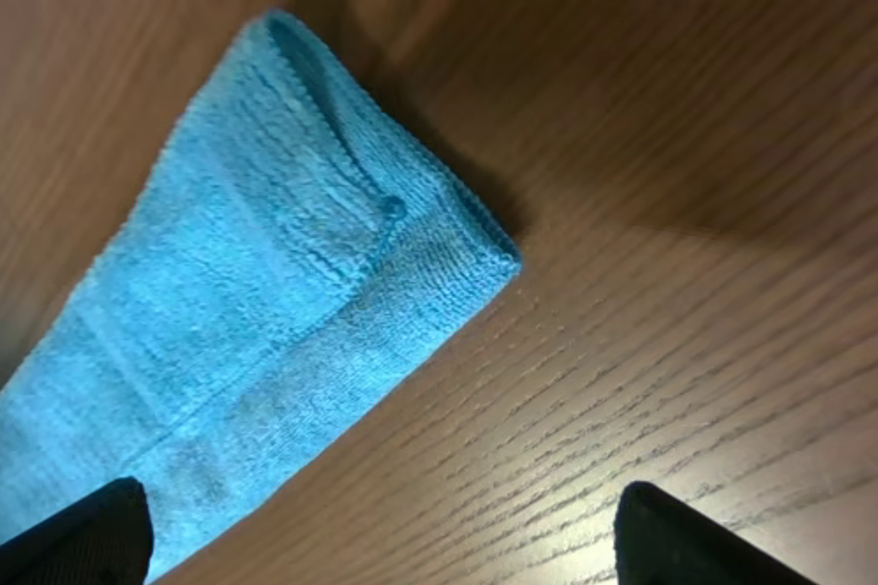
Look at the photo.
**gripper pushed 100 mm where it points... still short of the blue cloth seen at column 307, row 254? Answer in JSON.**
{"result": false}

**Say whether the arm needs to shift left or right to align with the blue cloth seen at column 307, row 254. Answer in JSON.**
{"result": "left"}

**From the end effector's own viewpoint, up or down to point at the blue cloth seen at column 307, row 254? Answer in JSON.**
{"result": "up"}

